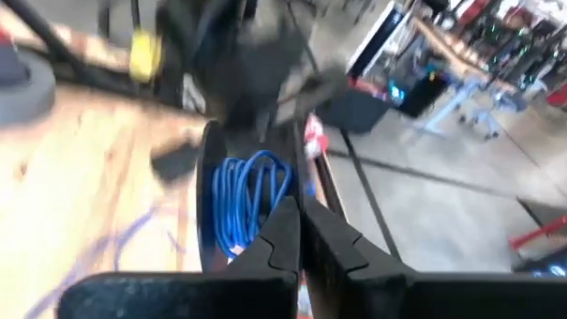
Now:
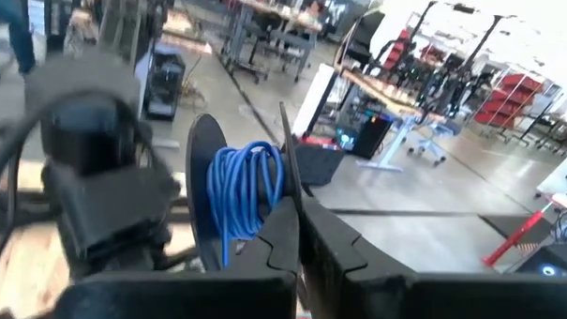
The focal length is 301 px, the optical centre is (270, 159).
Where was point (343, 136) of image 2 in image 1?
[394, 90]
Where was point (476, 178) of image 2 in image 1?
[527, 162]
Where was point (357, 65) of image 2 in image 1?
[429, 13]
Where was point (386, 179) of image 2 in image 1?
[429, 142]
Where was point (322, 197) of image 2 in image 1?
[359, 144]
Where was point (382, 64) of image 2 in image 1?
[459, 16]
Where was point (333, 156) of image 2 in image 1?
[378, 107]
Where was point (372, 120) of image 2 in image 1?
[430, 78]
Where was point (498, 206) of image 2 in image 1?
[541, 194]
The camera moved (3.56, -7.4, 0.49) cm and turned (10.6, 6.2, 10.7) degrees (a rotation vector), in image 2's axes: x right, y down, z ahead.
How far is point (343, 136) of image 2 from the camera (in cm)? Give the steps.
Match in image 1: (394, 90)
Lens distortion: small
Without the rotation = (394, 90) rotated by (-10.6, -6.2, -10.7) degrees = (346, 131)
Parallax in y = 131 - 136 = -5 px, too small to triangulate
Estimated depth ~ 353.1 cm
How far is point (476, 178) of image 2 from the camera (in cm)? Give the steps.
Match in image 1: (527, 162)
Lens distortion: small
Without the rotation = (527, 162) rotated by (-10.6, -6.2, -10.7) degrees = (478, 174)
Parallax in y = 174 - 178 = -4 px, too small to triangulate
Estimated depth ~ 432.0 cm
